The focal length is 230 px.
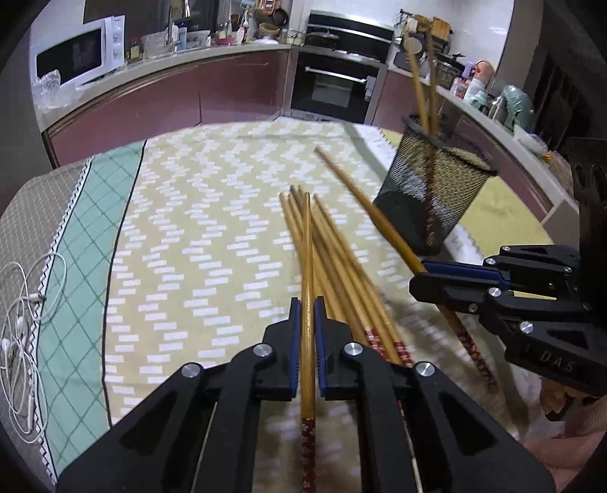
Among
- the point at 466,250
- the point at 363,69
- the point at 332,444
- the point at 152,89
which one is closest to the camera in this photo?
the point at 332,444

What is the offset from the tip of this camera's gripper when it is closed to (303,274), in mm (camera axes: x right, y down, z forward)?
(-1, -17, 13)

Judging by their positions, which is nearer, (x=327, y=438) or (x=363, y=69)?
(x=327, y=438)

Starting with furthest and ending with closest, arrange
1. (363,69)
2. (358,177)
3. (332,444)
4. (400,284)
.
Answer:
1. (363,69)
2. (358,177)
3. (400,284)
4. (332,444)

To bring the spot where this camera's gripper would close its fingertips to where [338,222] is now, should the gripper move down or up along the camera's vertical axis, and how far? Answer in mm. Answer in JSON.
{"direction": "up", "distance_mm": 54}

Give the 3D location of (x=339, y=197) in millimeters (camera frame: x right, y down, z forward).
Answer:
(33, -46, 222)

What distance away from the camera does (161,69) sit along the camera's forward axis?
530mm

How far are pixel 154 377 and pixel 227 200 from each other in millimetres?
154

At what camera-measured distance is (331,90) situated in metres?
1.86

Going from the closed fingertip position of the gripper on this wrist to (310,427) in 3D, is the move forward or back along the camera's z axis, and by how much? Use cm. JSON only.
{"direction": "back", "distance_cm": 4.3}

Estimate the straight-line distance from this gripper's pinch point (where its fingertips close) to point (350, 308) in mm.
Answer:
33

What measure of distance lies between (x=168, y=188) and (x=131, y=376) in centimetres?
16.8

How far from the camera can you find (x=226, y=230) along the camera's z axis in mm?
175

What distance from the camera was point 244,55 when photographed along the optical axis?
3.337 ft

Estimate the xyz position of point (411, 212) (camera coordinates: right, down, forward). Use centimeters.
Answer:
(8.5, -2.6, 17.1)

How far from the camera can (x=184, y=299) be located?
0.13 metres

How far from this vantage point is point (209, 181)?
0.678 ft

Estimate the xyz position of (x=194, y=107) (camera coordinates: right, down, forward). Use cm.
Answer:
(-50.2, -62.1, 83.8)

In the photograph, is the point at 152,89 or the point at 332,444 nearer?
the point at 332,444

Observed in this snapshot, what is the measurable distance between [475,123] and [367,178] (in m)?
0.97

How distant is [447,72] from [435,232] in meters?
1.96

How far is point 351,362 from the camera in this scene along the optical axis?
74 mm

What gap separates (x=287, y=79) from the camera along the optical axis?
182.9cm

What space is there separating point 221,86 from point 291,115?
130.2 centimetres

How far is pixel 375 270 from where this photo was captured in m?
0.17

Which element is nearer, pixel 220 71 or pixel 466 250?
pixel 466 250

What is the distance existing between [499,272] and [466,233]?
152mm
